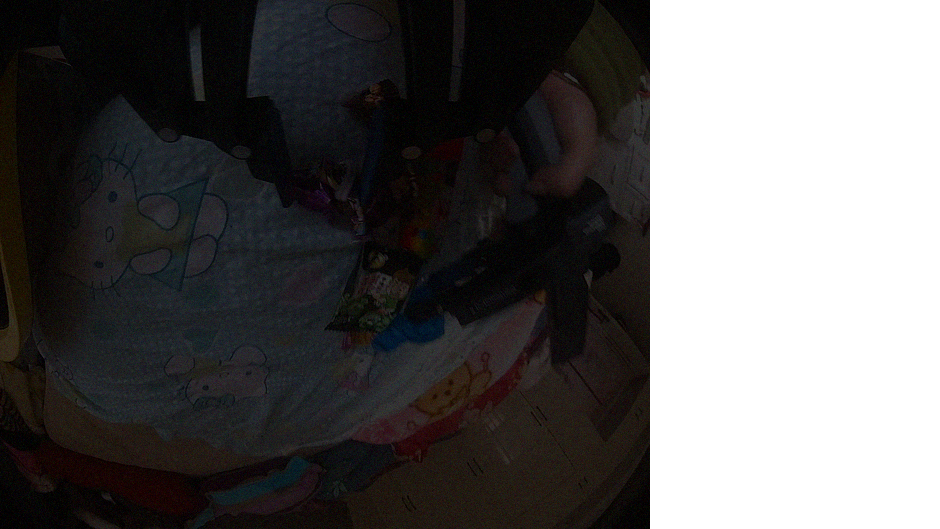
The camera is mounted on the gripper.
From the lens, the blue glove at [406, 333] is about 19.9 cm away.
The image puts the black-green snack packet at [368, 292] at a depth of 17.5 cm.
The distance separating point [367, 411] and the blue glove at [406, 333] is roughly 27.1 cm.
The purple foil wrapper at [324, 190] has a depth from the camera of 11.5 cm.
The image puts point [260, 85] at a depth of 9.2 cm.
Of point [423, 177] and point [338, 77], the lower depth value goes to point [338, 77].
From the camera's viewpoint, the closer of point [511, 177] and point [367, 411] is point [511, 177].
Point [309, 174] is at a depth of 11.4 cm.
